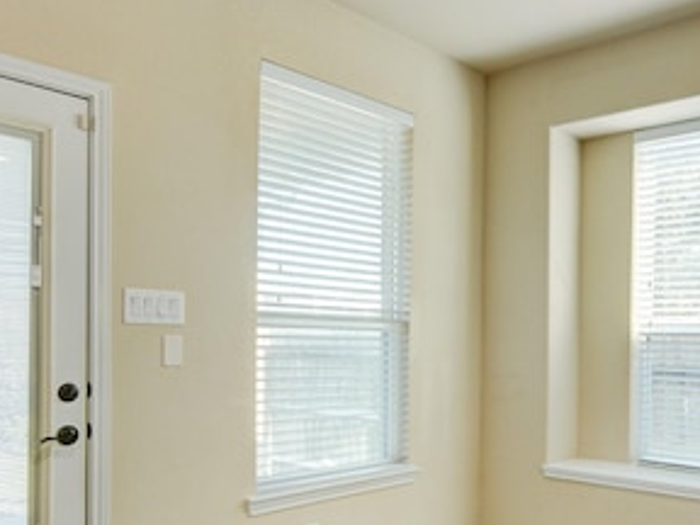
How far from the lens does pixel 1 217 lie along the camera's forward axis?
2.58 metres

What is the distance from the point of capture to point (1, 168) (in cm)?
260

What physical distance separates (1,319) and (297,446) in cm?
130

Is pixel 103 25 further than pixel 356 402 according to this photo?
No

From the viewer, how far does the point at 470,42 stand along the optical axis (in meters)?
3.81

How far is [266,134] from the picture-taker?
3.27 metres

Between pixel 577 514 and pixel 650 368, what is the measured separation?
0.87 metres

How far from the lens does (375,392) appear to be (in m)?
3.62

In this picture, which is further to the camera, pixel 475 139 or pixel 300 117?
pixel 475 139

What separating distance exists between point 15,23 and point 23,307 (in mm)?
905

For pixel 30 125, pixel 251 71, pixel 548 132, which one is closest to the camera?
pixel 30 125

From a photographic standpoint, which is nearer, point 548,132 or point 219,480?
point 219,480

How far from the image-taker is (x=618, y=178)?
3799mm

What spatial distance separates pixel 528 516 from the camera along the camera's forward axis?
3705 mm

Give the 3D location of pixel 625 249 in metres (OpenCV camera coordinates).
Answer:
(1.50, -0.08, 3.71)

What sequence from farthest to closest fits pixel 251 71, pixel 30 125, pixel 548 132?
1. pixel 548 132
2. pixel 251 71
3. pixel 30 125

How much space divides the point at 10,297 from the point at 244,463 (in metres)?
1.05

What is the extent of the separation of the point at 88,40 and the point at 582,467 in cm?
286

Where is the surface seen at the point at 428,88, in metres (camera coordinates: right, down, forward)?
(0.44, -0.90, 3.91)

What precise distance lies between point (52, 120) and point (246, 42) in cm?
87

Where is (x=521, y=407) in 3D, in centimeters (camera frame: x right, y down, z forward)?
(95, 80, 381)

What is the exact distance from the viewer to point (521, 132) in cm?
398

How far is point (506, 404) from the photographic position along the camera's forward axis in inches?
153
